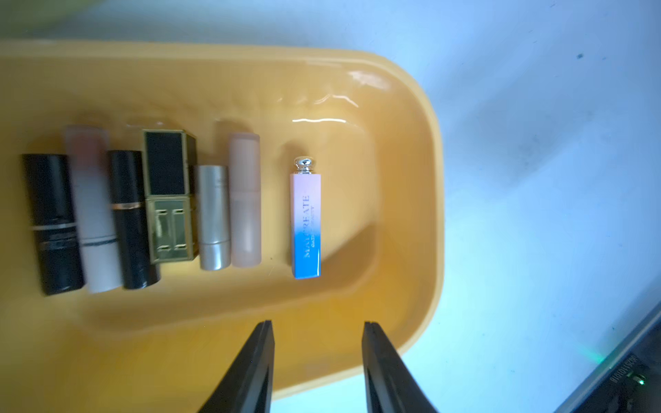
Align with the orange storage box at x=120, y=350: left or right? Left
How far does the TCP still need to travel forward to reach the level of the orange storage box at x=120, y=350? About 1.3 inches
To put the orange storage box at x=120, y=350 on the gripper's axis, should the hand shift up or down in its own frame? Down
